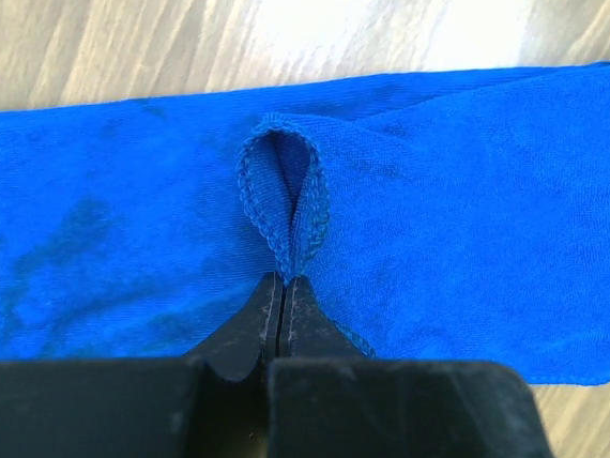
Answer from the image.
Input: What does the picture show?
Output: A black gripper is pinching the edge of a blue cloth lying on a wooden surface.
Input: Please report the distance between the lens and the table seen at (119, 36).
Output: 173 mm
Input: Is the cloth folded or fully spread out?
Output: It is partly folded over itself.
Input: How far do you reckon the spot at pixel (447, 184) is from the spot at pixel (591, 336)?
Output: 99 mm
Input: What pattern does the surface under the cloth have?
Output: It has a light wood grain pattern.
